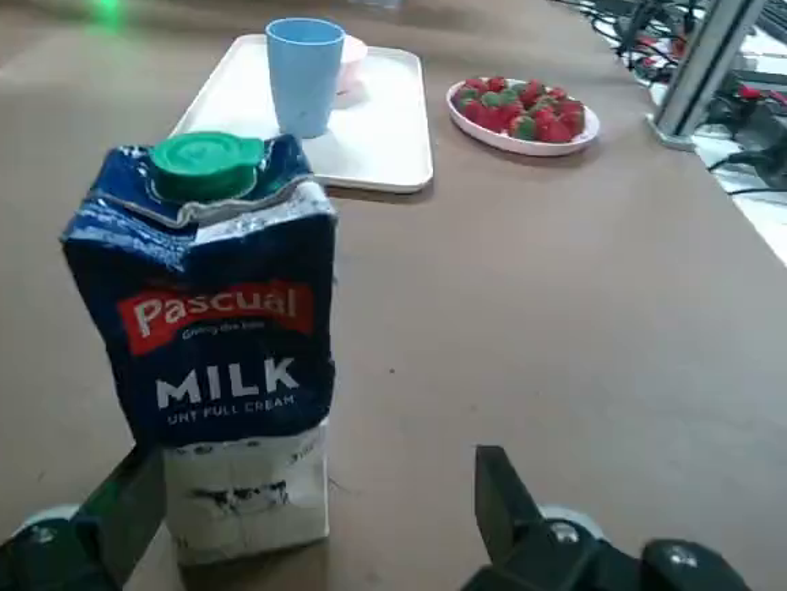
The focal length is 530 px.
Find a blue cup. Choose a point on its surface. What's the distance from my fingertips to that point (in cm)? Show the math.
Where the fingertips would meet: at (324, 451), depth ≈ 15.6 cm
Blue cup: at (304, 46), depth ≈ 49.3 cm
Forward = object depth − fingertip depth = 49.3 − 15.6 = 33.7 cm
Right of the fingertips ≈ -3.7 cm
Down from the fingertips ≈ -26.0 cm
Distance = √(forward² + right² + down²) = √(33.7² + (-3.7)² + (-26.0)²) = 42.7 cm
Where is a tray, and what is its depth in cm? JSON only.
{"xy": [373, 147], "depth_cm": 56.4}
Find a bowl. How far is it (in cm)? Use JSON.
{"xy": [537, 149], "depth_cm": 57.8}
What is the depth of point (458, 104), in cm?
63.9
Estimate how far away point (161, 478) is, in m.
0.14
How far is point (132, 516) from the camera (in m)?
0.12
